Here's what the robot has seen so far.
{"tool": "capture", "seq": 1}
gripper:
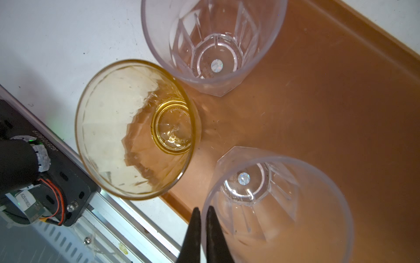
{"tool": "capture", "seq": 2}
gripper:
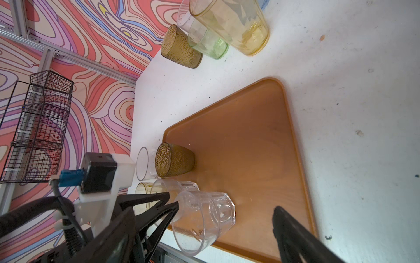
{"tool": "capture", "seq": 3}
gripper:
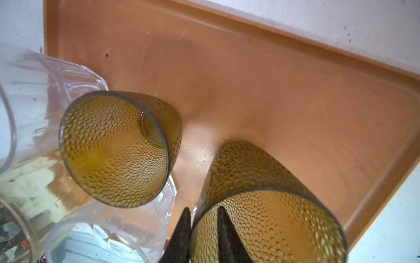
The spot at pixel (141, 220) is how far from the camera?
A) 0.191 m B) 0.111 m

B

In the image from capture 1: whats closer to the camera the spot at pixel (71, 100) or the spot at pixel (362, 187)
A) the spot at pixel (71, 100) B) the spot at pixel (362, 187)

B

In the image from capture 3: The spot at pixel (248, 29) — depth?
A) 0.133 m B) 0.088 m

A

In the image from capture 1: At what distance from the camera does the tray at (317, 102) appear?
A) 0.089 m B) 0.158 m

B

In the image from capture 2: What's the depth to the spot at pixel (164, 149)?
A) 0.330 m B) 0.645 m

A

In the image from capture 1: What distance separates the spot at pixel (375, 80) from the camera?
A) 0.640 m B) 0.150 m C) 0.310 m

B

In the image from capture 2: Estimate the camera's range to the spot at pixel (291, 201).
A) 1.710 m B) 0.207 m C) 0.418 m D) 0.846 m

B

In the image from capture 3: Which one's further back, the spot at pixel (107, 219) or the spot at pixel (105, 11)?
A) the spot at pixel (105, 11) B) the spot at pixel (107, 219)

A

